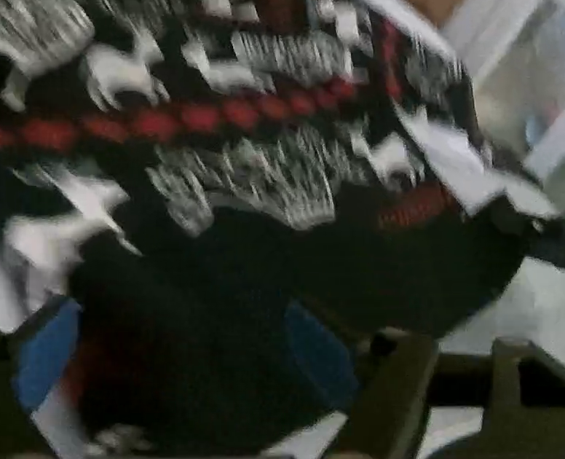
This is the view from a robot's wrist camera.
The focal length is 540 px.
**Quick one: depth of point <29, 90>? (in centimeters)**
23.8

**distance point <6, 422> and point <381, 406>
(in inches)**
2.1

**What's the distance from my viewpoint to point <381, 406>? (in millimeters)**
78

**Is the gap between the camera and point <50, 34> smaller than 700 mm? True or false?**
True.

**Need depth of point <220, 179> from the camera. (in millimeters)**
270

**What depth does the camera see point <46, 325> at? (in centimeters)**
10.5

